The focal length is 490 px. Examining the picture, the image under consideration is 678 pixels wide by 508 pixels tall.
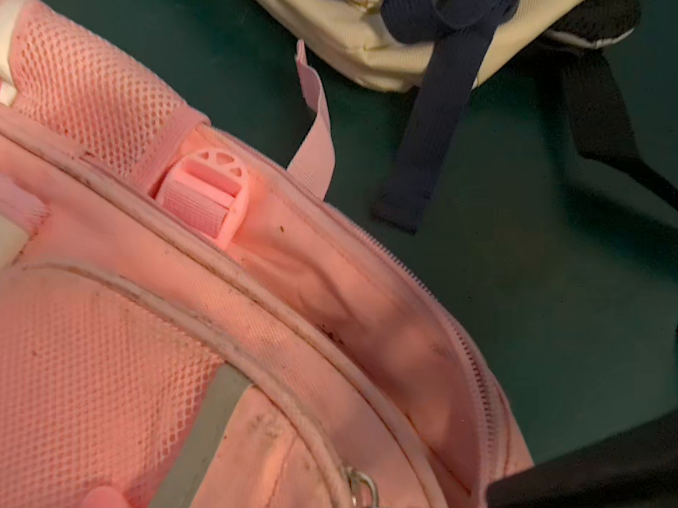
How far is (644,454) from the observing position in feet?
0.27

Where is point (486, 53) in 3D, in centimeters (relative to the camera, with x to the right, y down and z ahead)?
(7.0, -9.1, 25.3)

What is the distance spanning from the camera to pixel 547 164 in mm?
268

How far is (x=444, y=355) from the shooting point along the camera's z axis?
0.16 meters

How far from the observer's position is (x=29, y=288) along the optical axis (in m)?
0.13

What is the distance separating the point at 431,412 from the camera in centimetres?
16.2

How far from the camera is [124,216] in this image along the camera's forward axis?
15.2cm

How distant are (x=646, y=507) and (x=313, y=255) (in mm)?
110

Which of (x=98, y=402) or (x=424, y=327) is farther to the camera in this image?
(x=424, y=327)

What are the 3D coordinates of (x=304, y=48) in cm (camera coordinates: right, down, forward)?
(-2.0, -10.2, 26.2)

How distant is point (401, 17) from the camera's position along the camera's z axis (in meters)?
0.25

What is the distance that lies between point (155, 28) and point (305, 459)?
232mm

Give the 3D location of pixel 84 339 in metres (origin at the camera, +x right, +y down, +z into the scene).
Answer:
(-0.071, 0.022, 0.128)

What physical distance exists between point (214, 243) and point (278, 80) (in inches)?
5.02

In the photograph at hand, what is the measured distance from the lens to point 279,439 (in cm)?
11.9

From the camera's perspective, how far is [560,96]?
28.6cm

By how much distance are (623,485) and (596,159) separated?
0.710ft

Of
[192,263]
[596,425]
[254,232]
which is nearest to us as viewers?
[192,263]

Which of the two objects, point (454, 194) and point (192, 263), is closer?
point (192, 263)

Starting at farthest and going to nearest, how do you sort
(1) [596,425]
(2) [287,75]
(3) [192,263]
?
(2) [287,75] > (1) [596,425] > (3) [192,263]

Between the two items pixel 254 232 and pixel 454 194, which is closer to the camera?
pixel 254 232

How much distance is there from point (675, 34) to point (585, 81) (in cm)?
8.0

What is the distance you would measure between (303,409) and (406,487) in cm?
4.0
